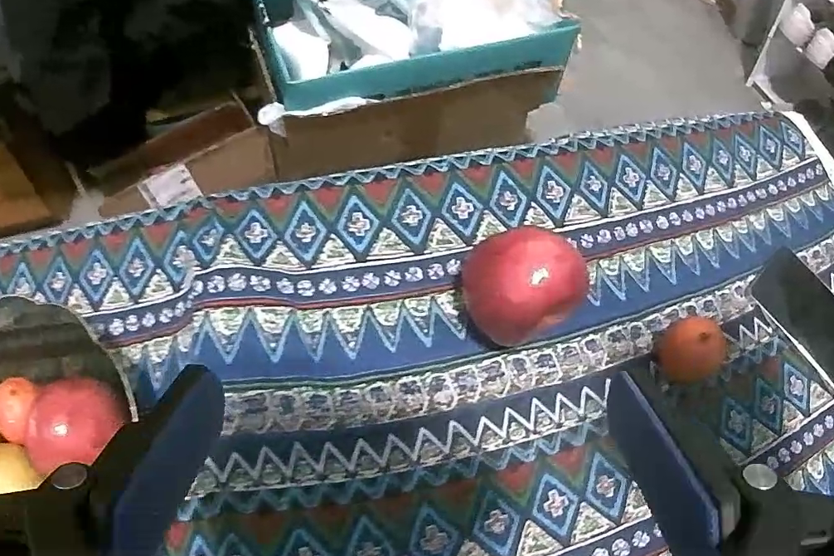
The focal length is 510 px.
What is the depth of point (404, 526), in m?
0.237
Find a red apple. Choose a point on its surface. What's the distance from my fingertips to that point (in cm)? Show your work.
Where the fingertips would meet: pixel (411, 359), depth ~ 13.1 cm
Red apple: pixel (524, 280), depth ~ 26.6 cm
Ahead = object depth - fingertip depth = 26.6 - 13.1 = 13.5 cm
Right of the fingertips ~ 6.0 cm
Down from the fingertips ~ -0.6 cm
Total distance = sqrt(ahead**2 + right**2 + down**2) = sqrt(13.5**2 + 6.0**2 + (-0.6)**2) = 14.8 cm
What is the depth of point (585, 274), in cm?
28.2
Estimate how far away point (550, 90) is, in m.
0.619
